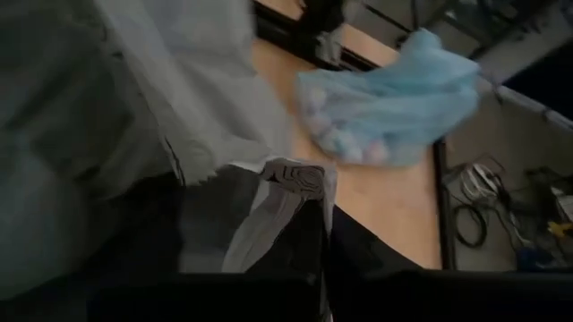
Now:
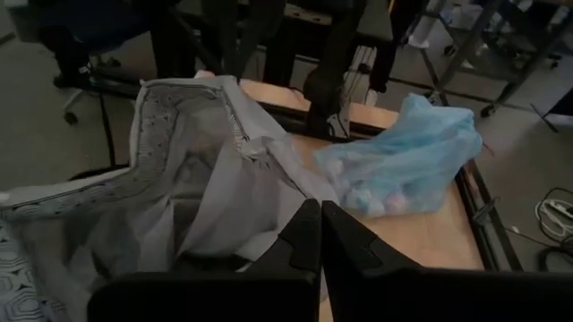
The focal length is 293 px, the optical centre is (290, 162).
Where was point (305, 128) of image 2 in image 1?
[289, 41]
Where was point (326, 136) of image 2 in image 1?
[310, 56]
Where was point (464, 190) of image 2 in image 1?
[438, 150]
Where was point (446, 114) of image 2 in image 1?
[454, 62]
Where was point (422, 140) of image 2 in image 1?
[420, 88]
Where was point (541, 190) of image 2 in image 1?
[472, 154]
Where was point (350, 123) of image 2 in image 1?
[342, 49]
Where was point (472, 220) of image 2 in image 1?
[439, 182]
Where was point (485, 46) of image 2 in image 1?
[474, 0]
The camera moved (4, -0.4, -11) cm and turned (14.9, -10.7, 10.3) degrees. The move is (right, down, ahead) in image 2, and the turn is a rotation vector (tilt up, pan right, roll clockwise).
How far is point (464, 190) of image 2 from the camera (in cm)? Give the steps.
Match in image 1: (438, 150)
Lens distortion: small
Without the rotation = (438, 150) rotated by (-14.9, 10.7, -10.3) degrees = (519, 195)
Shift in x = 519 - 464 = 55 px
Pixels from centre = 519 - 290 = 229 px
Depth = (focal length * move right - pixels from centre * move ahead) / shift = (293 * 4 - 229 * (-11)) / 55 = (1172 - (-2519)) / 55 = 3691 / 55 = 67.1 cm
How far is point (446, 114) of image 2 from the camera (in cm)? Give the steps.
Match in image 1: (454, 62)
Lens distortion: small
Without the rotation = (454, 62) rotated by (-14.9, 10.7, -10.3) degrees = (504, 101)
Shift in x = 504 - 446 = 58 px
Pixels from centre = 504 - 290 = 214 px
Depth = (focal length * move right - pixels from centre * move ahead) / shift = (293 * 4 - 214 * (-11)) / 58 = (1172 - (-2354)) / 58 = 3526 / 58 = 60.8 cm
